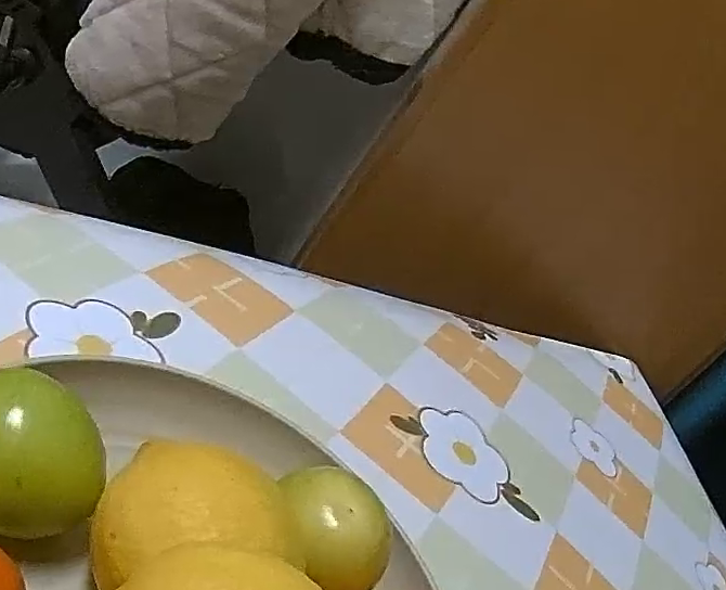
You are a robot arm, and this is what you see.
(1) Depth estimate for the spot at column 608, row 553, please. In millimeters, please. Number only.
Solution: 393
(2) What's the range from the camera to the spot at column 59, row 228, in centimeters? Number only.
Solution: 34.2
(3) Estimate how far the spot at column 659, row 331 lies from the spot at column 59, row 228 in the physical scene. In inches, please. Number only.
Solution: 18.5
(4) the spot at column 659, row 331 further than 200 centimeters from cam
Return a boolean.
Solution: false
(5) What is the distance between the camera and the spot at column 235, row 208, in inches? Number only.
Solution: 48.1
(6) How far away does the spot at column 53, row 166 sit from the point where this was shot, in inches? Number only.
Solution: 37.7
